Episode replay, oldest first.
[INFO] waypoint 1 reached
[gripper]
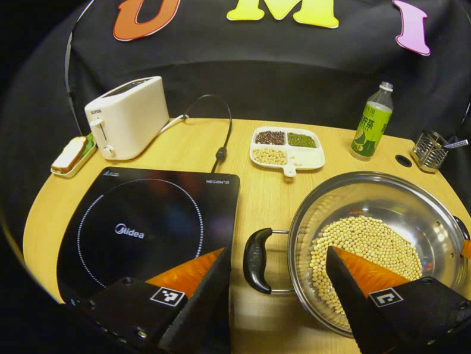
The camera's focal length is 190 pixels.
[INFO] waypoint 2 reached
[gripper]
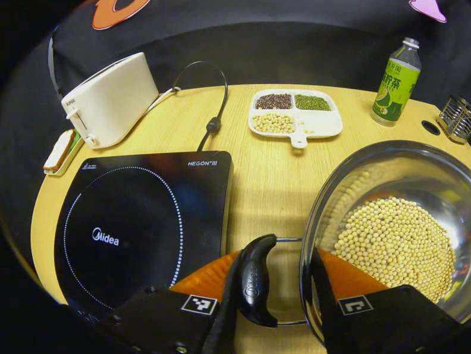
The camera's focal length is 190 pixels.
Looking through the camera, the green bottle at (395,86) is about 186 mm away.
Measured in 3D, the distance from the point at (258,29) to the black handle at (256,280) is 538 mm.
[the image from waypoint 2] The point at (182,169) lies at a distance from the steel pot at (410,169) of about 249 mm.
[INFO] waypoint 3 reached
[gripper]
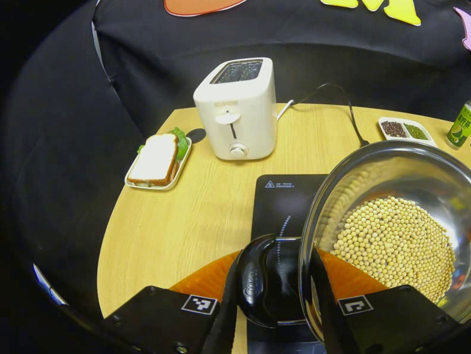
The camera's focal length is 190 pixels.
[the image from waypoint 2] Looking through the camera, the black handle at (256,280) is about 98 mm away.
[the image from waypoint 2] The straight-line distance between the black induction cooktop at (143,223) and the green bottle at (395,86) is 394 mm.
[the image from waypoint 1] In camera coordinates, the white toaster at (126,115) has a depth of 317 mm.
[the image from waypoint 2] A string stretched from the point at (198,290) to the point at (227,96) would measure 389 mm.
